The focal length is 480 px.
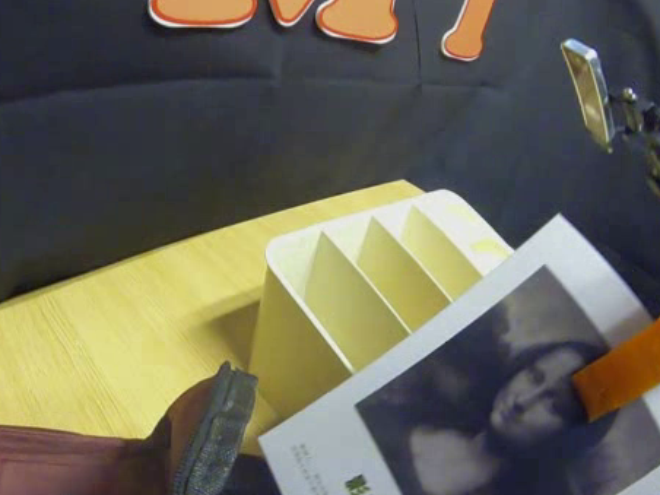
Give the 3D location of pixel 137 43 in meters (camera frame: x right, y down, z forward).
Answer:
(-0.159, -0.231, 0.385)

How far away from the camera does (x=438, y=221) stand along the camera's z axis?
620mm

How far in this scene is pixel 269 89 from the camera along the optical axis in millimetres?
562

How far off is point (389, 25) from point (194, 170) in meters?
0.37

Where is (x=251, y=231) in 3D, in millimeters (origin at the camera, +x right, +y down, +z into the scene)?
(-130, -31, 780)

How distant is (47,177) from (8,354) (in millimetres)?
253

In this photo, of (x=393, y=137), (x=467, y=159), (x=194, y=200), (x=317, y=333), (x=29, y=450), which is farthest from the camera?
(x=467, y=159)

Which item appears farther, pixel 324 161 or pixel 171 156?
pixel 324 161

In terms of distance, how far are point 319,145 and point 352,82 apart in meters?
0.13

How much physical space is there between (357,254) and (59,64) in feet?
1.33

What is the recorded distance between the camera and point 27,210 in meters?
0.42

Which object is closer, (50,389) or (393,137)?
(50,389)

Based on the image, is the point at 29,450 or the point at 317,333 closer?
the point at 29,450

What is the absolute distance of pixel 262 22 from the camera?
1.534 ft

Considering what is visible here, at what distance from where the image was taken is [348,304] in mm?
508

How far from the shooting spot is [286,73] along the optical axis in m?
0.56

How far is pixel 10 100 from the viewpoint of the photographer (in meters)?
0.33

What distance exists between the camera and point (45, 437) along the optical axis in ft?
0.98

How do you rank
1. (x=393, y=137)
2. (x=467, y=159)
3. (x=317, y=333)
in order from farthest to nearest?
(x=467, y=159)
(x=393, y=137)
(x=317, y=333)

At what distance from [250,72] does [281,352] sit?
365 mm

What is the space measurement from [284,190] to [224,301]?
0.839 ft

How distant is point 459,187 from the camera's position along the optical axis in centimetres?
131.1

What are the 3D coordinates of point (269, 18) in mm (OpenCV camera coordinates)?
(-41, -293, 468)
